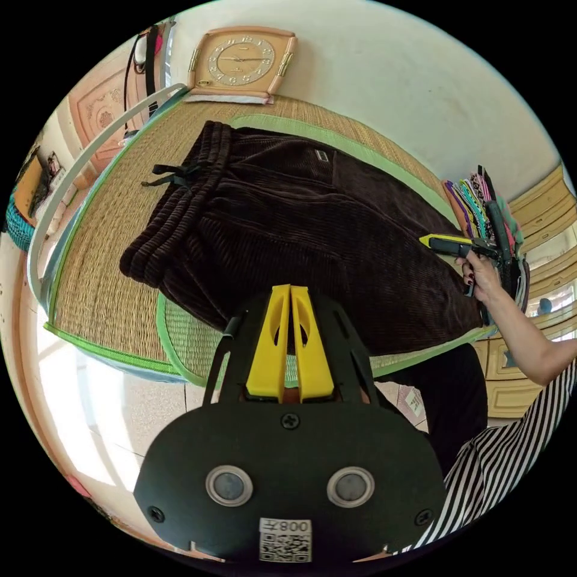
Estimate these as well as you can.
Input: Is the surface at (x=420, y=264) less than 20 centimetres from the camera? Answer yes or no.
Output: no
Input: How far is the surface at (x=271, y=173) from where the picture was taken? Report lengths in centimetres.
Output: 31.2 centimetres
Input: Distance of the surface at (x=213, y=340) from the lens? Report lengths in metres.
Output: 0.236 metres
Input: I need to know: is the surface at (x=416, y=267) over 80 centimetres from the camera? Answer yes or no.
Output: no
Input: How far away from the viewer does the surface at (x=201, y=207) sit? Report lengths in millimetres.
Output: 228 millimetres
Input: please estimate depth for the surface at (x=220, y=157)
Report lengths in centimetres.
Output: 26.4 centimetres
